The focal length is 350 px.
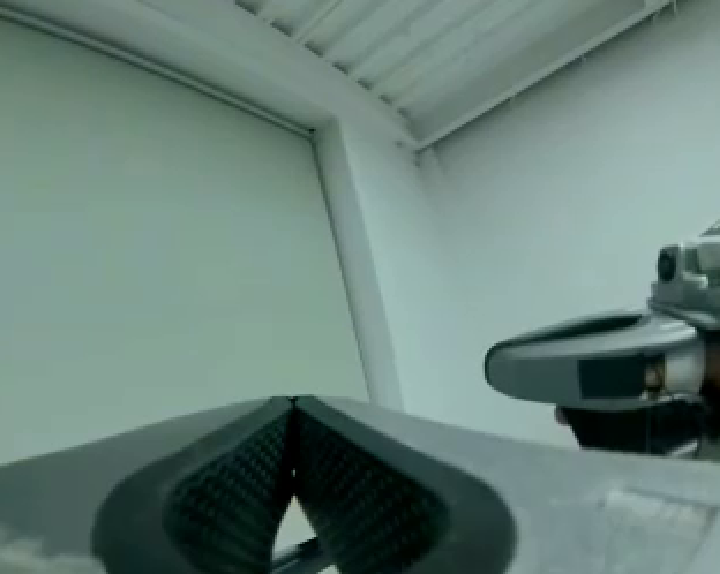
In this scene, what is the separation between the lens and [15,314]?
0.651 m

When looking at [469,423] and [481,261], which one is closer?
[469,423]

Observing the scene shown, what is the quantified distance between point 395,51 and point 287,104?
2.549 ft

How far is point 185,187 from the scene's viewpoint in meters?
1.156

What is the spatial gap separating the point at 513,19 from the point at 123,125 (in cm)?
223.6

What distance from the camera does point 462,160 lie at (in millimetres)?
2390

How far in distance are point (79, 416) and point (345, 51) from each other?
6.910 ft

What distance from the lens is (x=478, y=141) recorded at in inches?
91.54

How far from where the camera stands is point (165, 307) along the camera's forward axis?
1.001 meters

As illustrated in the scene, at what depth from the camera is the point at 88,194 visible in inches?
33.82

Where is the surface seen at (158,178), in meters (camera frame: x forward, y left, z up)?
(1.071, 0.724, 0.380)

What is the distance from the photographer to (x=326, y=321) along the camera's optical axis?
5.075 ft

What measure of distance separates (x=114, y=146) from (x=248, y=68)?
0.745 metres

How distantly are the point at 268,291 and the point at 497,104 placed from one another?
2.069 metres

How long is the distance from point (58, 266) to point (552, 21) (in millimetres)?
2850

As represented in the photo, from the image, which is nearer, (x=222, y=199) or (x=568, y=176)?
(x=222, y=199)

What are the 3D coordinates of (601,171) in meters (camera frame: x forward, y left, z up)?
(1.905, -1.480, 0.620)

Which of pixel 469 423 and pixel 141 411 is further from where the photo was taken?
pixel 469 423

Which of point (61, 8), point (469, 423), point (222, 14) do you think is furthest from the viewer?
point (469, 423)

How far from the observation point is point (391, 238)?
1.816 meters

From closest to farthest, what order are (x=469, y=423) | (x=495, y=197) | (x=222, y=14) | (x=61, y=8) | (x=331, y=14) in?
(x=61, y=8) → (x=222, y=14) → (x=331, y=14) → (x=469, y=423) → (x=495, y=197)

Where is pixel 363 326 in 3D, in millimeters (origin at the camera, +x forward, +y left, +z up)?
(1622, -17, -179)

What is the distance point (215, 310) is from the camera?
1143 millimetres
